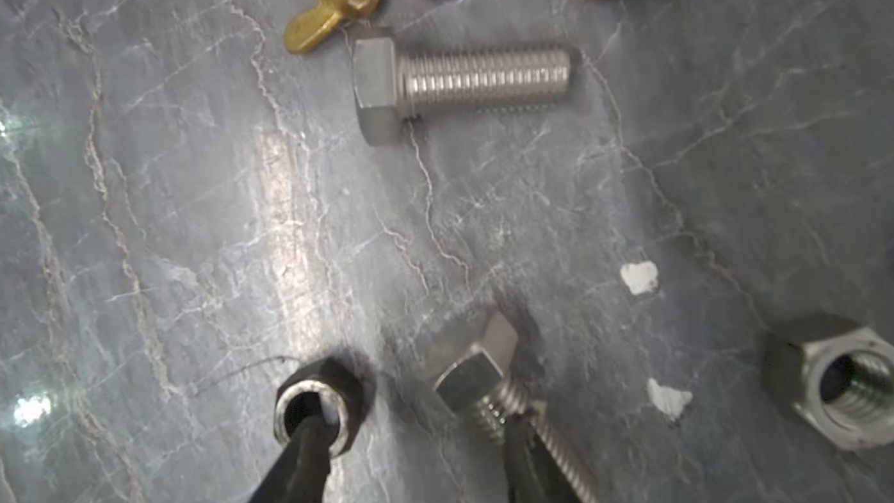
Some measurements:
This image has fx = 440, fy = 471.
Scanning the photo from the right edge inward, does the dark nut seen at 315,404 show up earlier than the silver bolt seen at 478,373? Format: JSON
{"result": "no"}
Which of the silver bolt seen at 478,373 or the dark nut seen at 315,404 would a right-to-left scan of the image pass over second? Format: JSON
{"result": "the dark nut"}
